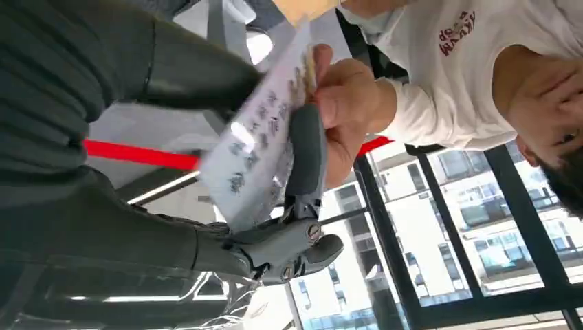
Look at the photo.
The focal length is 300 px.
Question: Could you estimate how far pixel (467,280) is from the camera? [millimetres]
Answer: 2815 mm

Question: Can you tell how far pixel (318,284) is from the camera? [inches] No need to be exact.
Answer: 141 in

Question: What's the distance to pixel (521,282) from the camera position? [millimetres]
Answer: 2646 mm

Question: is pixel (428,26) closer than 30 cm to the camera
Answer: no

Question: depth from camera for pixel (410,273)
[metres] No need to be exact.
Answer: 3.03 m

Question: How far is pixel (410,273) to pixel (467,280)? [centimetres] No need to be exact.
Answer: 51 cm

